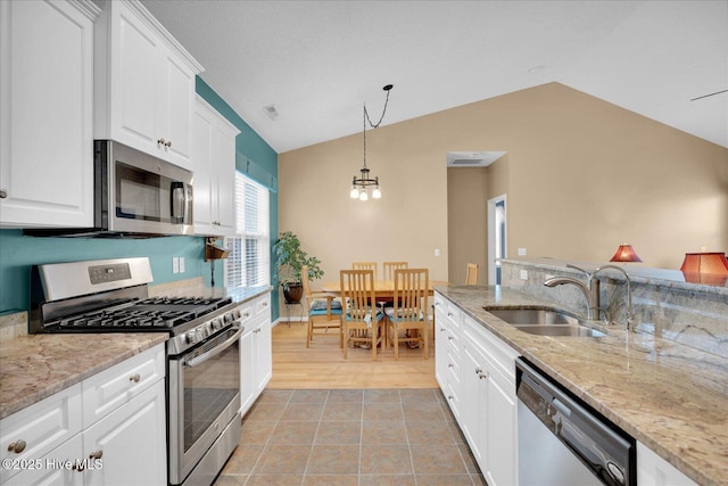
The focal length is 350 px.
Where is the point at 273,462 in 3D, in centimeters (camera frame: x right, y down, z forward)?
(-53, 128, 202)

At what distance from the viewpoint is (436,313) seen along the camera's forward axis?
3.10 meters

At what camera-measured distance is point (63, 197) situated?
1.29 metres

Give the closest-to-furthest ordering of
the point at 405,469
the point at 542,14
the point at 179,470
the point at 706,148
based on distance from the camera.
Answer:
the point at 179,470
the point at 405,469
the point at 542,14
the point at 706,148

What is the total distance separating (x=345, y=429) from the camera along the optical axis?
7.77 ft

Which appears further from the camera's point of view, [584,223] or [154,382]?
[584,223]

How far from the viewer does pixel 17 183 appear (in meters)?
1.14

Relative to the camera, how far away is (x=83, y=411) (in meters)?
1.03

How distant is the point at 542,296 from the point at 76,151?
264cm

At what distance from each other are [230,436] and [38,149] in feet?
5.56

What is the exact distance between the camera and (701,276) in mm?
1461

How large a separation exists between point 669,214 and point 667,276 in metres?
5.45

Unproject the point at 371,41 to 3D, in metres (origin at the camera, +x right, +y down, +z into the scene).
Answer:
(0.06, -1.76, 3.02)

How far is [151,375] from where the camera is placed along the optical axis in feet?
4.47

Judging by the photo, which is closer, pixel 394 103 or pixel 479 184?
pixel 394 103

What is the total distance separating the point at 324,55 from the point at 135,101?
1.89 meters

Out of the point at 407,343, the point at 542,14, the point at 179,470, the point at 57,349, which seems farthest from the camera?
the point at 407,343

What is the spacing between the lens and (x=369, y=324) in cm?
375

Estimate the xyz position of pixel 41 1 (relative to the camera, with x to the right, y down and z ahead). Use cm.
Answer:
(-115, -86, 123)

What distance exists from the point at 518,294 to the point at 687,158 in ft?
17.1

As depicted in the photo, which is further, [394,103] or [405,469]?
[394,103]

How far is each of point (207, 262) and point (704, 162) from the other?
24.0ft

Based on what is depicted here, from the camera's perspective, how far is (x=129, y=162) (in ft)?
5.10
